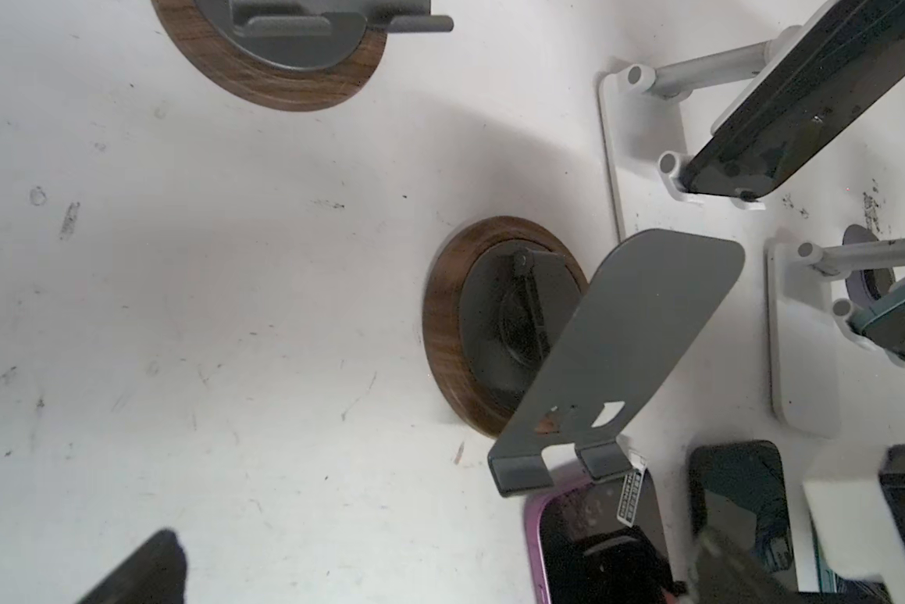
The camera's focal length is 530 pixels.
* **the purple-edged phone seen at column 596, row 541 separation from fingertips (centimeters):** 16.2
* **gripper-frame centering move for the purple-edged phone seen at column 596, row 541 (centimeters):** right by 7.0, down by 11.8
